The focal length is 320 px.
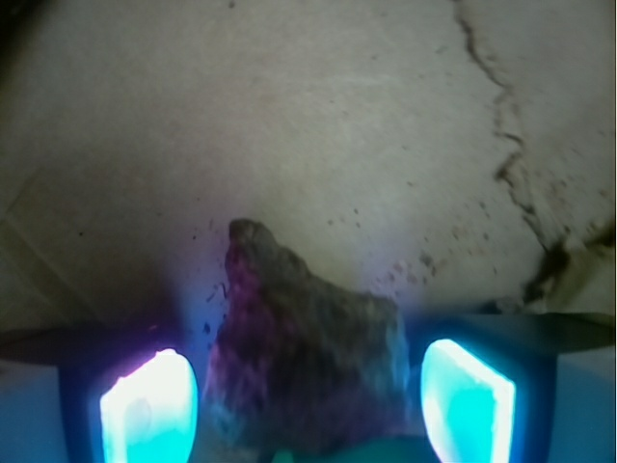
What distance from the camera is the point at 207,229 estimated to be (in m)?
0.067

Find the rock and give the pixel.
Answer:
[309,370]

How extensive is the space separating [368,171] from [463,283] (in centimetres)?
3.6

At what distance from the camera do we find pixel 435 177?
69 millimetres

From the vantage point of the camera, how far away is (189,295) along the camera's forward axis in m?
0.070

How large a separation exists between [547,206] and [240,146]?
0.241ft

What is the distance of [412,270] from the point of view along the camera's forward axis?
0.073 m

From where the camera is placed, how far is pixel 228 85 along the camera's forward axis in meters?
0.060

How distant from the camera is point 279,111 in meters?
0.063

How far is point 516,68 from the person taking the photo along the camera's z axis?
65 millimetres

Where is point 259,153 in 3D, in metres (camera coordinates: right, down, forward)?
(-0.007, -0.016, 0.064)

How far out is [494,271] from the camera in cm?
7.6

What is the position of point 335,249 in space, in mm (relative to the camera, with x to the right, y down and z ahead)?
(9, 3, 70)

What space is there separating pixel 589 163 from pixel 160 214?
101 mm

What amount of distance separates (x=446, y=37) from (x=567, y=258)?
6.0 cm
